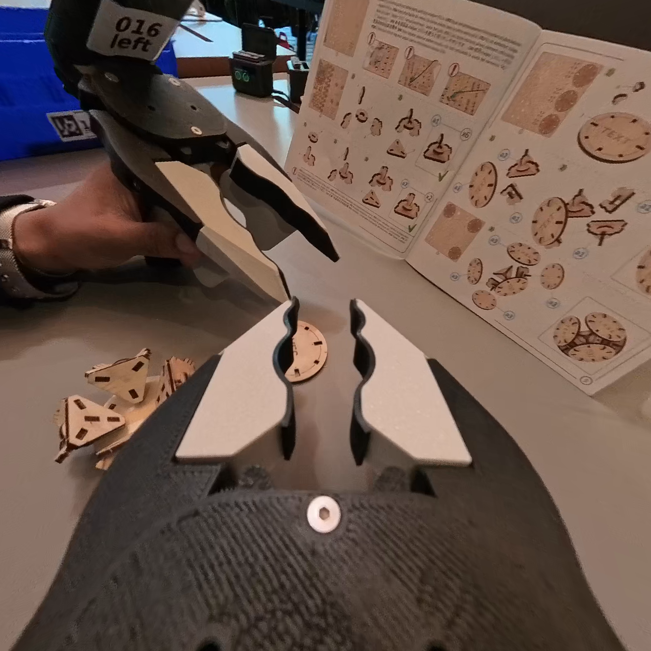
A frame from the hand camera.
| the point at (94, 295) / the point at (247, 190) distance (cm) | 15.1 |
| d_depth(the point at (6, 168), the point at (333, 400)) (cm) | 13.5 |
| depth reading for the point at (345, 552) (cm) | 4.5 |
| nearest pick (the point at (591, 496), the point at (94, 295)) | point at (591, 496) |
| the point at (44, 315) z distance from camera (cm) | 20.4 |
| depth to the point at (247, 190) (cm) | 19.3 |
